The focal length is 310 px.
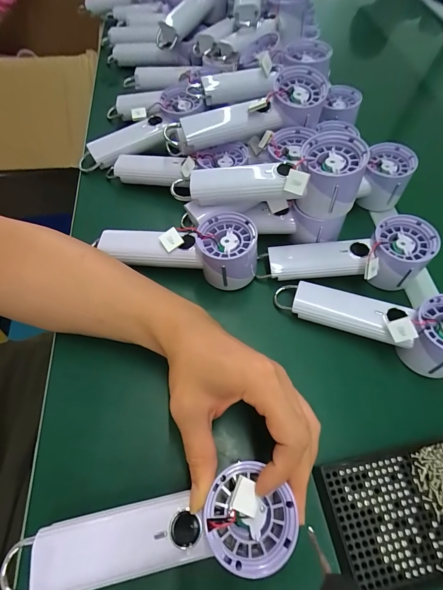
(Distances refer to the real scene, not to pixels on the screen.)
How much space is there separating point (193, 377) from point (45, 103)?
0.733 meters

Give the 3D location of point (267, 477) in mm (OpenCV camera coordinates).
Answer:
(30, 122, 205)

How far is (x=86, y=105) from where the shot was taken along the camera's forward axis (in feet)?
1.993

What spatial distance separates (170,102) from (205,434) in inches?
17.13

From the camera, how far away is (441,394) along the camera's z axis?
309 mm

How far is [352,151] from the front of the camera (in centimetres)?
30.3

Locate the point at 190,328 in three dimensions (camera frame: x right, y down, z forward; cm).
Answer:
(-2.6, 2.8, 25.3)

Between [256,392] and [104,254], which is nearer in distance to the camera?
[256,392]

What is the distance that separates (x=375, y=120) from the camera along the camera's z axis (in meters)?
1.051

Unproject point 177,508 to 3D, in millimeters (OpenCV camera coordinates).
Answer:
(-31, 151, 218)

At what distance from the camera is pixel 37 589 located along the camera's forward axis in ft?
0.636

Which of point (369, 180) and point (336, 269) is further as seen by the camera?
point (369, 180)

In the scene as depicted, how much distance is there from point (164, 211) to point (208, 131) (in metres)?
0.123

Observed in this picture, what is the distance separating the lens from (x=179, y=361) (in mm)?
236

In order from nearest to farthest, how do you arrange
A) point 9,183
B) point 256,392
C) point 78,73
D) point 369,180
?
point 256,392 < point 369,180 < point 78,73 < point 9,183

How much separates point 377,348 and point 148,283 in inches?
9.71

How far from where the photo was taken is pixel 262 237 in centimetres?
38.7

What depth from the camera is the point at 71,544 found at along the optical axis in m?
0.204

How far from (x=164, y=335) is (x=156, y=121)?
0.334 metres

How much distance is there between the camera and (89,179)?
43.9cm

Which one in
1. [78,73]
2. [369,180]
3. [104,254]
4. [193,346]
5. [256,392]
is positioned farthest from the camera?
[78,73]

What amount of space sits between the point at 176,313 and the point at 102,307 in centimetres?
6.5

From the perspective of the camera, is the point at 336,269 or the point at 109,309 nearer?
the point at 109,309
